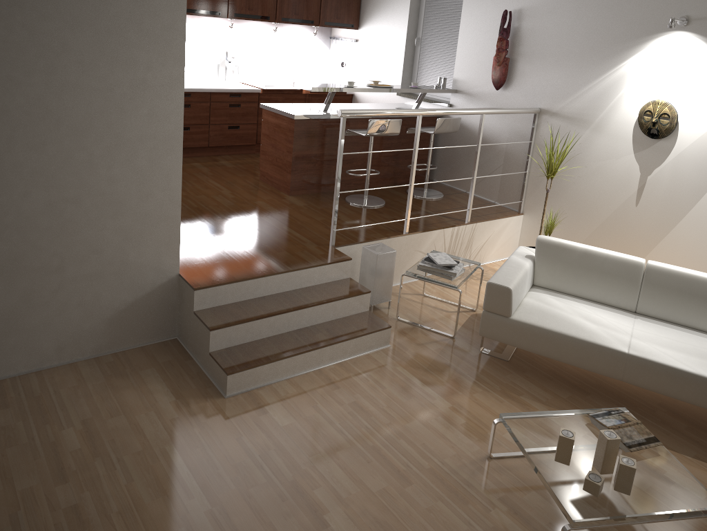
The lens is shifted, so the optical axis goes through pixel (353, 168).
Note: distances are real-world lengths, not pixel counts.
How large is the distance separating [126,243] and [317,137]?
2.55 meters

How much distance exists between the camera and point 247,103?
23.6 feet

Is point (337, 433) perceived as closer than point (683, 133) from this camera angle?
Yes

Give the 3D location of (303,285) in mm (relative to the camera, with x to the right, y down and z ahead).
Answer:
(-348, 810, 4206)

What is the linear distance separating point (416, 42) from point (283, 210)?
9.81 ft

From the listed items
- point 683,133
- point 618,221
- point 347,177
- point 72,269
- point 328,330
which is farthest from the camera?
point 347,177

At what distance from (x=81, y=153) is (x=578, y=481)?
2.98 m

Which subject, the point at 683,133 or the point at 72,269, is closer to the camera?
the point at 72,269

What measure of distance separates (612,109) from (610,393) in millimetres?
2409

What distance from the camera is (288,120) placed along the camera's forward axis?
5.74m

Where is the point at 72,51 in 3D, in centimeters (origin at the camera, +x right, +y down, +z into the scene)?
(-149, -62, 321)

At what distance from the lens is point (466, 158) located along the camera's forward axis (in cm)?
653

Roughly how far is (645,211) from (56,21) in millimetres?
4499

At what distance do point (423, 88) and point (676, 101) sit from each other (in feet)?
8.06

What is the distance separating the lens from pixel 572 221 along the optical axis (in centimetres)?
554

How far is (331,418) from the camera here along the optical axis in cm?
332

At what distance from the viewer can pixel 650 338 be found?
3729 mm

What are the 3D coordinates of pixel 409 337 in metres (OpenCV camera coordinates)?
(0.40, 1.19, 4.28)

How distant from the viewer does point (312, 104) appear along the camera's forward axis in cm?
645

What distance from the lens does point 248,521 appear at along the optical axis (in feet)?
8.52

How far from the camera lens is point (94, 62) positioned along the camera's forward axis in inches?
129

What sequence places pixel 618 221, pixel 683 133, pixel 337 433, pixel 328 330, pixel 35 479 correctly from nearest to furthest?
pixel 35 479 → pixel 337 433 → pixel 328 330 → pixel 683 133 → pixel 618 221
